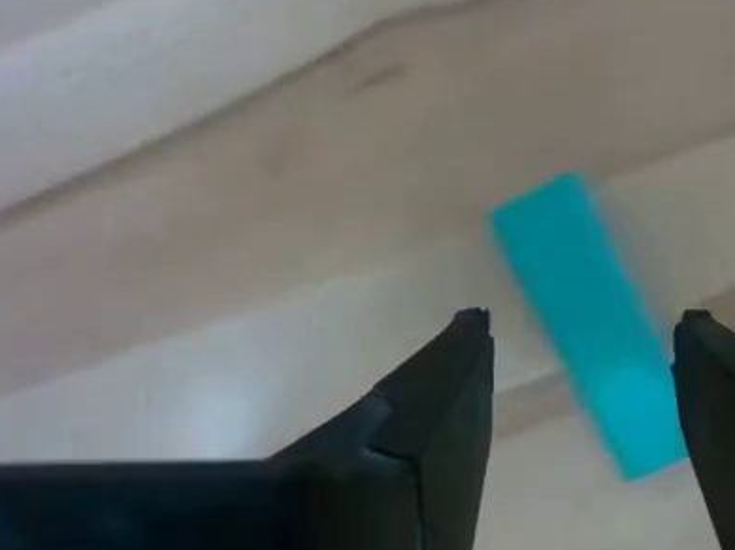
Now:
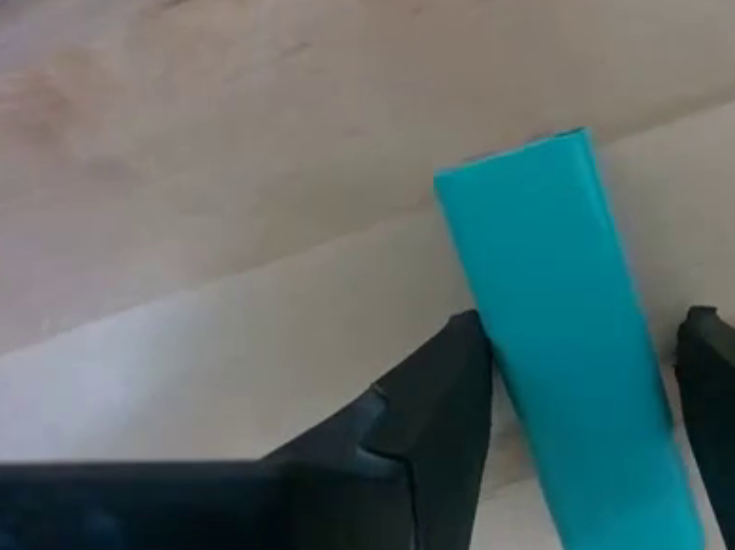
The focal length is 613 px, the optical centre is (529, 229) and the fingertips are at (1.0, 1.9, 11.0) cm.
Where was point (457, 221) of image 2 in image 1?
[506, 242]
